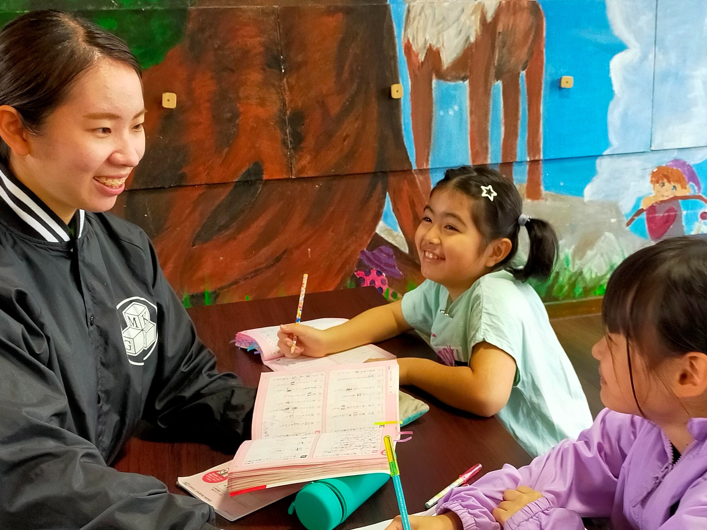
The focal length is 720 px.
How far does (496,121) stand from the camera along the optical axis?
3243 mm

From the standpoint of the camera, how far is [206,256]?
10.1ft

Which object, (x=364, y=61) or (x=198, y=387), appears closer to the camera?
(x=198, y=387)

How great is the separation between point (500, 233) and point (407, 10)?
67.3 inches

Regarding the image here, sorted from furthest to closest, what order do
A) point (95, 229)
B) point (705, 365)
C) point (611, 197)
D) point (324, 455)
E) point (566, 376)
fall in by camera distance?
point (611, 197)
point (566, 376)
point (95, 229)
point (324, 455)
point (705, 365)

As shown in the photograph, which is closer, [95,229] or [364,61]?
[95,229]

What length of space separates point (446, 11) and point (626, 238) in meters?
1.50

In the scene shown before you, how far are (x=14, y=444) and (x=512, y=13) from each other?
2849 millimetres

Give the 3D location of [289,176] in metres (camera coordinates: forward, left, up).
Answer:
(3.06, 0.27, 0.38)

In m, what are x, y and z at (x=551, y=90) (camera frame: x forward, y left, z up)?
(3.28, -0.90, 0.80)

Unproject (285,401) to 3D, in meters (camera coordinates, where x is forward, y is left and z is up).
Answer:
(1.24, 0.12, -0.24)

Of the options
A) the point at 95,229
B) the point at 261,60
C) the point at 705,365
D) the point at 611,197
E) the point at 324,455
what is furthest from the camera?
the point at 611,197

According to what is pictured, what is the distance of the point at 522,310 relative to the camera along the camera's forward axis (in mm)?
1454

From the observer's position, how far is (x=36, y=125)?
103 centimetres

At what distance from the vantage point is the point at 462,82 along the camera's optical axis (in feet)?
10.4

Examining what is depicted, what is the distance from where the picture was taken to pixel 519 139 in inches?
130

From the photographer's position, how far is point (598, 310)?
12.0ft

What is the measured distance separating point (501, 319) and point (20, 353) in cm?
85

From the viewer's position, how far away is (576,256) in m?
3.61

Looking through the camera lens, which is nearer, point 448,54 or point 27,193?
point 27,193

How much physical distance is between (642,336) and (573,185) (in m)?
2.78

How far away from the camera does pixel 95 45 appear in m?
1.04

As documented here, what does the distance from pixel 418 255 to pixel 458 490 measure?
2.37m
